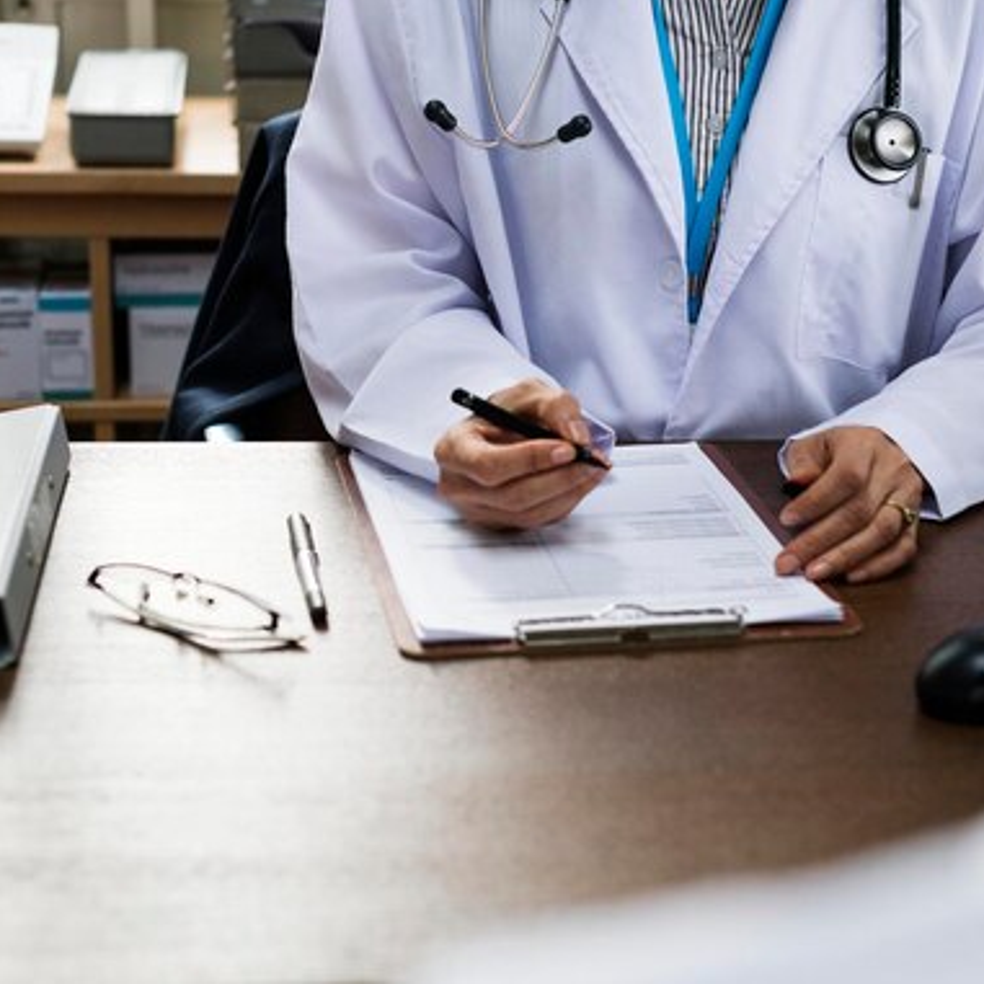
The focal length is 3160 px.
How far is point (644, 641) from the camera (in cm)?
150.1
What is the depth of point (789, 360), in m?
1.883
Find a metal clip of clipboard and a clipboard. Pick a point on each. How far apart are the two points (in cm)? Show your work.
Metal clip of clipboard: at (628, 628), depth ≈ 149.4 cm
Clipboard: at (590, 628), depth ≈ 149.1 cm
Difference in the image plane ≈ 1.8 cm
Depth difference = 149.4 − 149.1 = 0.3 cm
Straight-line distance = √(difference in the image plane² + depth difference²) = √(1.8² + 0.3²) = 1.8 cm
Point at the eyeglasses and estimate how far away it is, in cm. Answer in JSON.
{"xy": [192, 608], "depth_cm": 152.1}
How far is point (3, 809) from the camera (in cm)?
132.8
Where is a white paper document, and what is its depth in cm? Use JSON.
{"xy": [584, 553], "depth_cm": 159.4}
